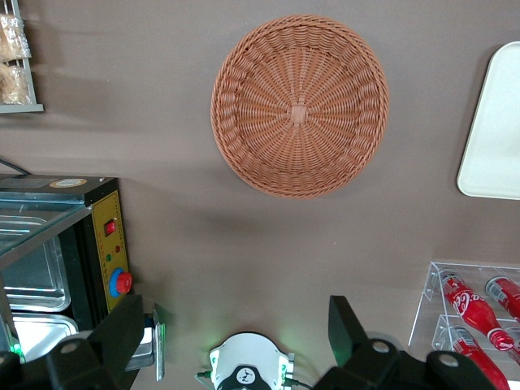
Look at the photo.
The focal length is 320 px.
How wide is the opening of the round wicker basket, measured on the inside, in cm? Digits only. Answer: 28
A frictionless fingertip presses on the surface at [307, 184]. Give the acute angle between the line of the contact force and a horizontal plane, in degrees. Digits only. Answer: 31
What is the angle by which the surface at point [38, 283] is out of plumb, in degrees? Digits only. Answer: 87
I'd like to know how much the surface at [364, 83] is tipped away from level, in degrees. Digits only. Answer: 57
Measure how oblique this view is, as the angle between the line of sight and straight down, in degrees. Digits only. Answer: 18
